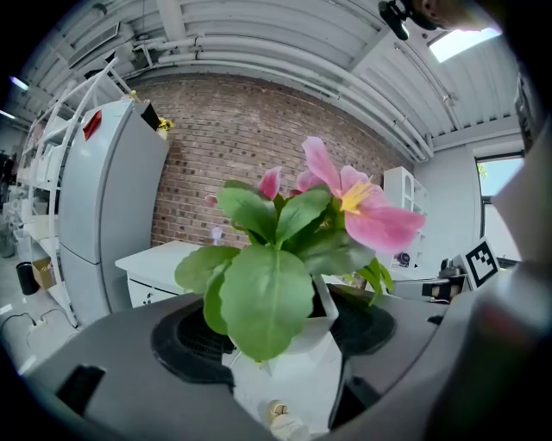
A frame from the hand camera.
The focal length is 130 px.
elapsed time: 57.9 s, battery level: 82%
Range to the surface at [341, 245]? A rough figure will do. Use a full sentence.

The estimated depth of the surface at [341, 245] from the camera is 0.07 meters.

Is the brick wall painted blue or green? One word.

Neither

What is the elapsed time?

The elapsed time is 57.9 s.

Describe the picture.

A wide-angle gripper camera view shows a potted plant with green leaves and pink flowers in a room with a brick wall, a fridge and white furniture.

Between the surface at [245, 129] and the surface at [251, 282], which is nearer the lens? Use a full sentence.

In this photo, of the surface at [251, 282] and the surface at [245, 129], the one closer to the camera is the surface at [251, 282].

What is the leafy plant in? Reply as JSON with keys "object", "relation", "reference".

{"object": "leafy plant", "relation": "in", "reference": "white pot"}

